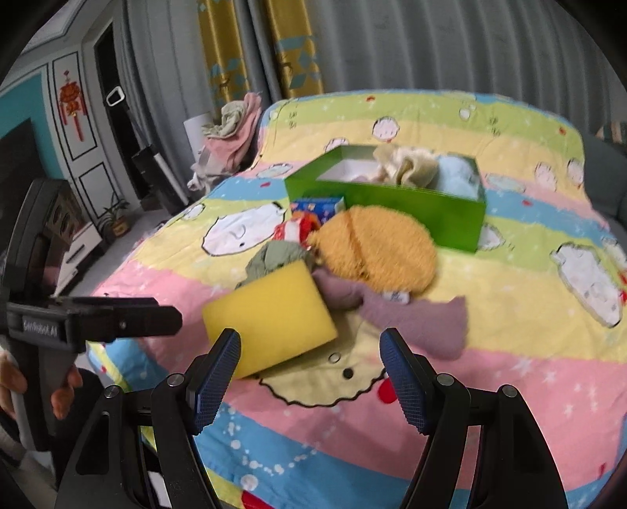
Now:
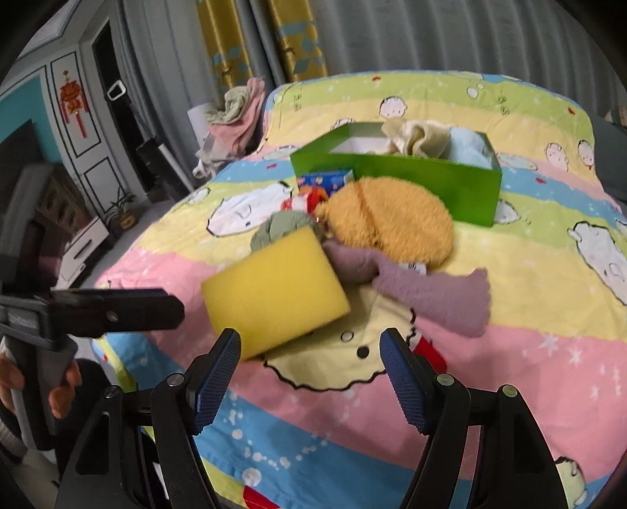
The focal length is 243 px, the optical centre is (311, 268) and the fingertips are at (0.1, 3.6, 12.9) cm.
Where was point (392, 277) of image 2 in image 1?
[375, 307]
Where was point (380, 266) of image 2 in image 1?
[365, 297]
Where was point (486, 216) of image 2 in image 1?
[470, 243]
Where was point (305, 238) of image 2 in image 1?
[298, 272]
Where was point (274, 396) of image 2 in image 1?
[268, 411]
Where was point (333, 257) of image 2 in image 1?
[322, 287]
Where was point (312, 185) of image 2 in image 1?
[304, 211]
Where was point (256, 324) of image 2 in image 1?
[252, 346]
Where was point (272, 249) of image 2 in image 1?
[267, 280]
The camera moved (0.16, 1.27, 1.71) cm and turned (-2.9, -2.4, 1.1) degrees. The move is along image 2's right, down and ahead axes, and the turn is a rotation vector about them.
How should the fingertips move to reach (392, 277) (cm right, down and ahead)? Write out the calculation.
Match in image 1: (375, 307)
Lens distortion: small
Without the rotation = (375, 307) rotated by (2.9, 2.4, -1.1) degrees = (386, 294)
Disparity in y = 294 - 277 = 17 px
Pixels from centre = 294 - 268 = 26 px
Depth = (focal length · move down - pixels from centre · move ahead) / disparity = (243 · 1.27 - 26 · 1.71) / 17 = (308.61 - 44.46) / 17 = 264.15 / 17 = 15.5 cm
Right of the camera ≈ 5.4 cm
Down from the camera ≈ 0.6 cm
Offset = (right, down, depth) - fingertips = (5.4, 0.6, 15.5) - (0.1, 3.6, 12.9) = (5.3, -3.0, 2.6) cm
If I closed now, would that point be between the fingertips? no
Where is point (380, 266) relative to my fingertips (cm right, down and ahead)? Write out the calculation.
Match in image 1: (365, 297)
Lens distortion: small
Without the rotation = (365, 297) rotated by (2.9, 2.4, -1.1) degrees = (376, 284)
Disparity in y = 284 - 266 = 18 px
Pixels from centre = 284 - 268 = 16 px
Depth = (focal length · move down - pixels from centre · move ahead) / disparity = (243 · 1.27 - 16 · 1.71) / 18 = (308.61 - 27.36) / 18 = 281.25 / 18 = 15.6 cm
Right of the camera = (x - centre x) · depth / focal length = (380 - 311) · 15.6 / 243 = 4.4 cm
Down from the camera = (y - centre y) · depth / focal length = (266 - 268) · 15.6 / 243 = -0.1 cm
Offset = (right, down, depth) - fingertips = (4.4, -0.1, 15.6) - (0.1, 3.6, 12.9) = (4.3, -3.7, 2.7) cm
If I closed now, would that point be between the fingertips? no
